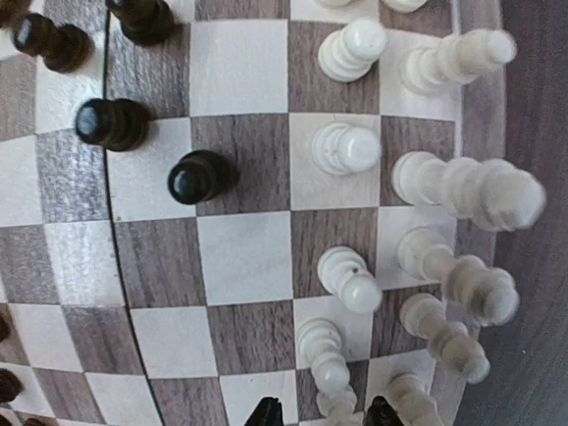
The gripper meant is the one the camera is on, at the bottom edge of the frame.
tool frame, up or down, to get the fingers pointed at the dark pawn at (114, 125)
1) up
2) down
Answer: 1
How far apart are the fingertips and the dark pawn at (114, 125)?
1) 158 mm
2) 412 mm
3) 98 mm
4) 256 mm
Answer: 3
